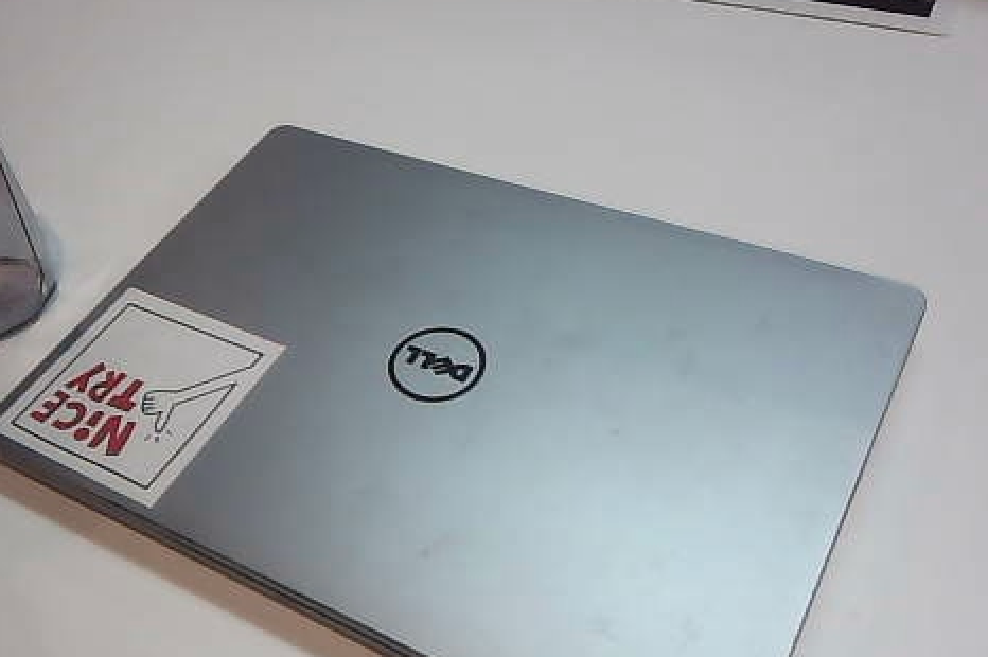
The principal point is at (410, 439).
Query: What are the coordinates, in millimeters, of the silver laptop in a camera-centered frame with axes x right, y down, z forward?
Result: [50, 1, 365]
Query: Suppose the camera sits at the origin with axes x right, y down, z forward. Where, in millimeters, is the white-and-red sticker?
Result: [-118, -14, 403]
